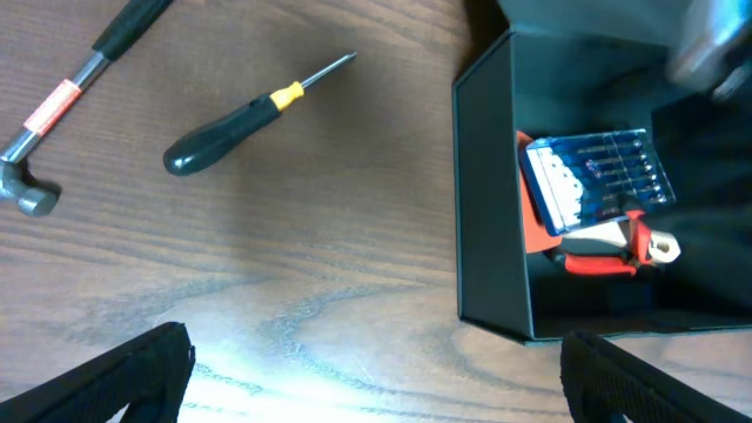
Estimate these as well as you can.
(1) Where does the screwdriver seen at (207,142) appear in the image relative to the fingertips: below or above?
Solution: Above
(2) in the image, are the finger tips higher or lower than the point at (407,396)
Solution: Higher
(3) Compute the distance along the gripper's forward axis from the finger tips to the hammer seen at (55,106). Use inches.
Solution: About 6.2 in
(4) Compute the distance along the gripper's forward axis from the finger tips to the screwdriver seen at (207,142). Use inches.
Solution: About 6.2 in
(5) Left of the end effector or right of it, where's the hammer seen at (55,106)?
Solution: Left
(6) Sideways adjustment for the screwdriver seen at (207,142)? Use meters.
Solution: 0.105 m left
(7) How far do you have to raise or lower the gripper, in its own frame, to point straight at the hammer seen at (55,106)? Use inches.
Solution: 1.2 in up
